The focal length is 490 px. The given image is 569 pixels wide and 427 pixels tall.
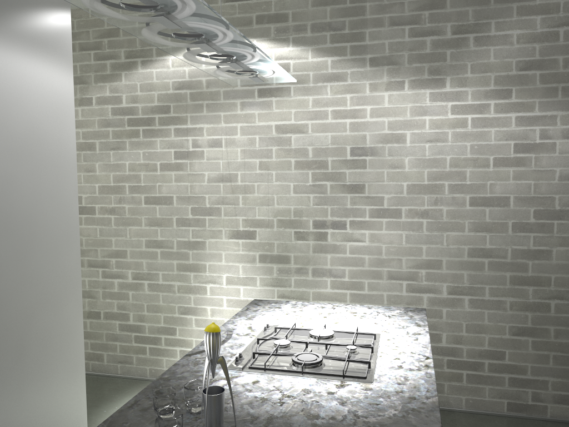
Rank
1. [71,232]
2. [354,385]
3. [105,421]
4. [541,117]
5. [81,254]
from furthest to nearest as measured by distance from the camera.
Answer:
[81,254] → [541,117] → [71,232] → [354,385] → [105,421]

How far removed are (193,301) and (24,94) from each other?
202cm

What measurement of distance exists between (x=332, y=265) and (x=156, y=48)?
2127 millimetres

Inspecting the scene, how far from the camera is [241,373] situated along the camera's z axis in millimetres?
1666

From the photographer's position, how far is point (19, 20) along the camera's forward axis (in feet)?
7.71

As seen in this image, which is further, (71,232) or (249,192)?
(249,192)

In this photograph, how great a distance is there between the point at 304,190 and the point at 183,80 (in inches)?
49.4

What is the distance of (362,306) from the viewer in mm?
2507

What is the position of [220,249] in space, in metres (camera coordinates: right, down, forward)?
(-0.49, 0.28, 3.78)

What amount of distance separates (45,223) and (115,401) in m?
1.73

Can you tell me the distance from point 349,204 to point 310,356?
6.29ft

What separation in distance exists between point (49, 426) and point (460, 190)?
9.30 feet

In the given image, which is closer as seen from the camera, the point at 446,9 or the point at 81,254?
the point at 446,9

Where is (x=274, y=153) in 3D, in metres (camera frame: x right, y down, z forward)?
(-0.08, -0.44, 3.62)

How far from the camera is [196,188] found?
3.79 meters

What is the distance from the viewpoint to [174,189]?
3.84 m

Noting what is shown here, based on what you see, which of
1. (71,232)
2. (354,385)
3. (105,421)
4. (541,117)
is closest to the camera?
(105,421)

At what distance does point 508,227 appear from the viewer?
10.8 feet

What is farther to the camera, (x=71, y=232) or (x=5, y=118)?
(x=71, y=232)

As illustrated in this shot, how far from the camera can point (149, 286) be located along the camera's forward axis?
3.96 metres

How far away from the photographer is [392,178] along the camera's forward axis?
3.43m

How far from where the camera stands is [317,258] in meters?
3.61

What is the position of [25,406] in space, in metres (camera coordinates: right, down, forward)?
(-1.27, 0.95, 2.41)
